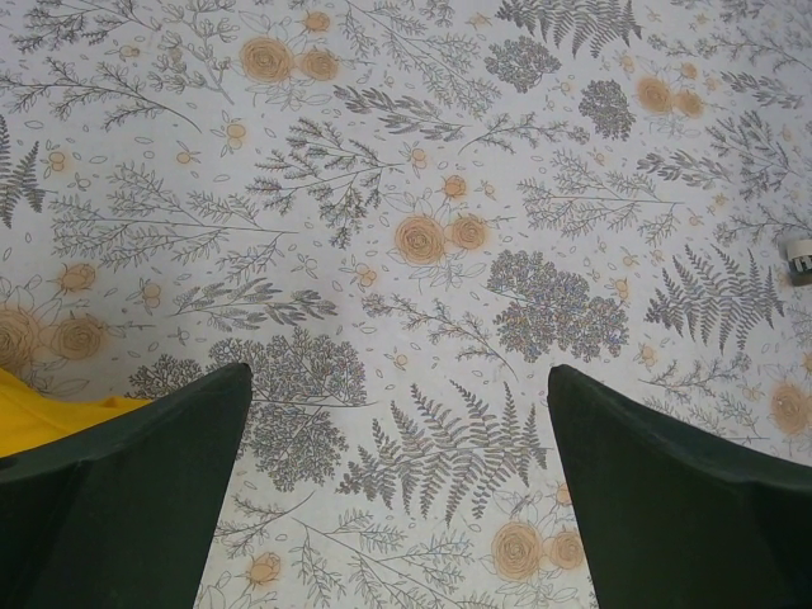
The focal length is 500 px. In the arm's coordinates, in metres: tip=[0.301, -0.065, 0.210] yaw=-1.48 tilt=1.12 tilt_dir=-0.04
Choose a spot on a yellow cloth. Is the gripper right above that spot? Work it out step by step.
Yellow cloth: at (34, 419)
Spot straight below the gripper: (328, 400)
Offset right in the image ≈ -0.145 m
Offset up in the image ≈ -0.014 m
Image right, in the arm's axes = (cos(yaw), sin(yaw)) = (cos(-1.48), sin(-1.48)) = (0.091, -0.996)
Image up, in the arm's axes = (-sin(yaw), cos(yaw)) = (0.996, 0.091)
Move = offset right * image right + offset up * image up = -0.145 * (0.091, -0.996) + (-0.014) * (0.996, 0.091) = (-0.027, 0.143) m
Target = tip + move = (0.301, -0.065) + (-0.027, 0.143) = (0.274, 0.078) m
Length of the move = sqrt((-0.027)^2 + 0.143^2) = 0.146 m
Lined up (within 0.02 m)? 0.146 >= 0.02, so no
